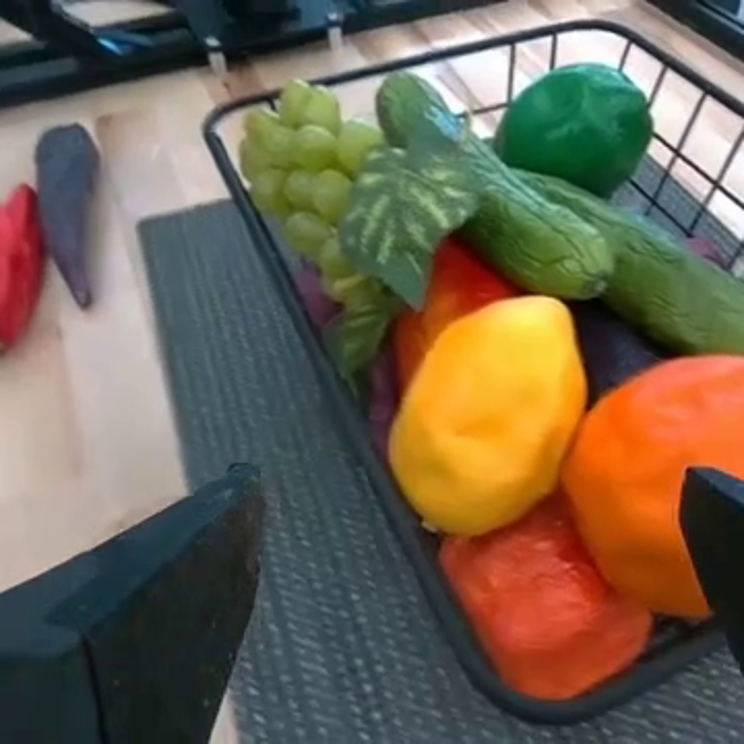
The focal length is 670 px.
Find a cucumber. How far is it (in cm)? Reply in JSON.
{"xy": [676, 296], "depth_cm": 24.1}
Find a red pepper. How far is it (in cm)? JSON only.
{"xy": [1, 277], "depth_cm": 37.8}
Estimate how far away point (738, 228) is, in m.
0.439
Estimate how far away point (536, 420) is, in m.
0.189
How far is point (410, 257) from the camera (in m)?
0.215
